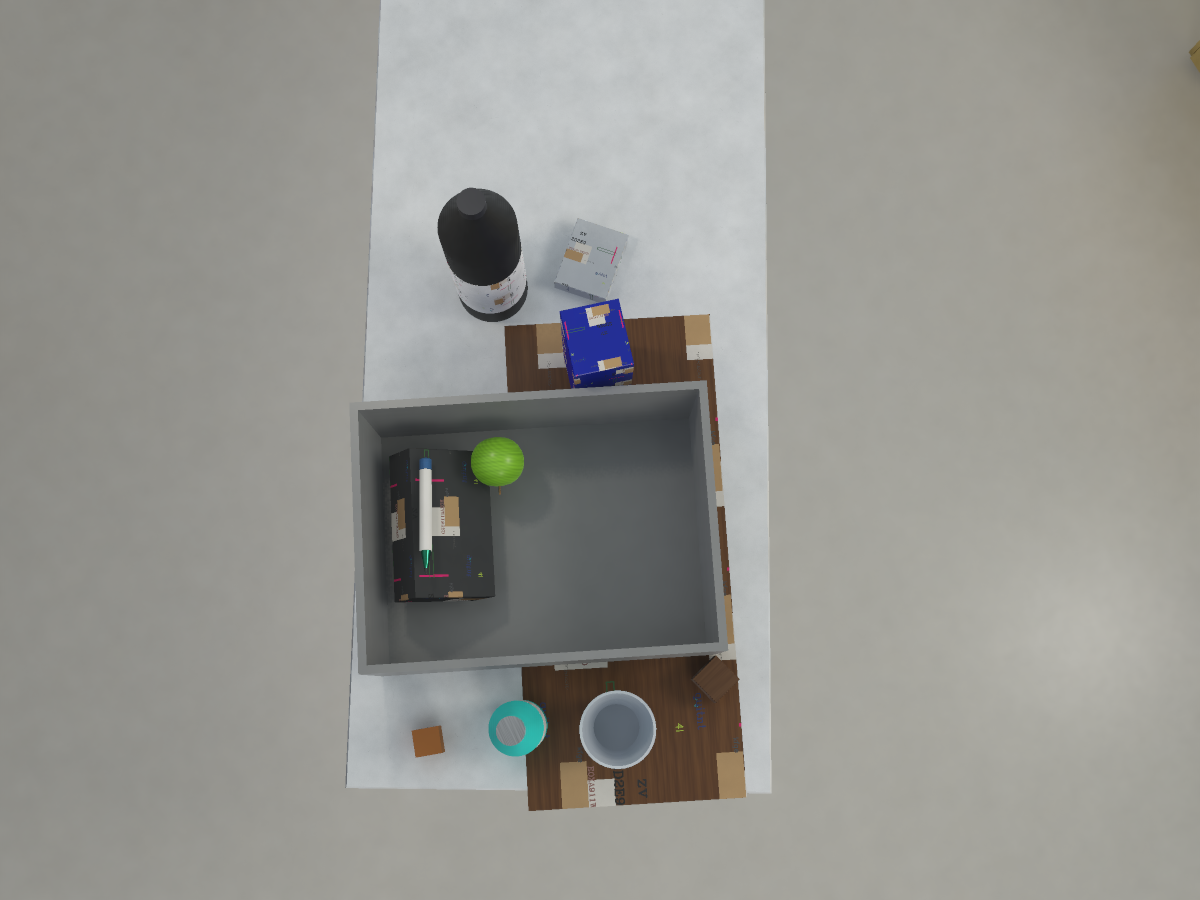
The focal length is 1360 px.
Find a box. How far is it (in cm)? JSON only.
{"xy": [451, 529], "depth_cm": 158.9}
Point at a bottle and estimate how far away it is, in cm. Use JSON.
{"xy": [484, 253], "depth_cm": 147.4}
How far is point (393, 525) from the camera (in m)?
1.604
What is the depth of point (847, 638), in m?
2.472
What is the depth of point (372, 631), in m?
1.525
